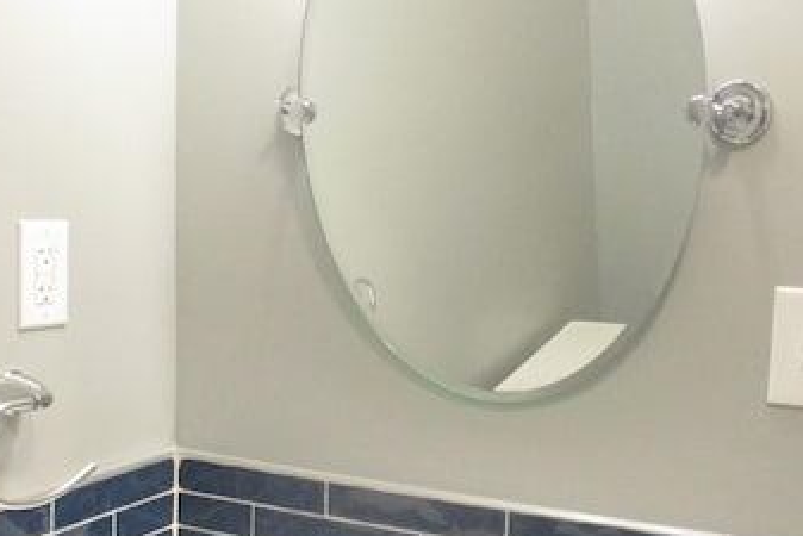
(1) How long is the outlet cover plate located at (x=44, y=272) in m?
Solution: 0.11
(2) Report the depth value at the chrome towel ring. (in m)
Solution: 1.43
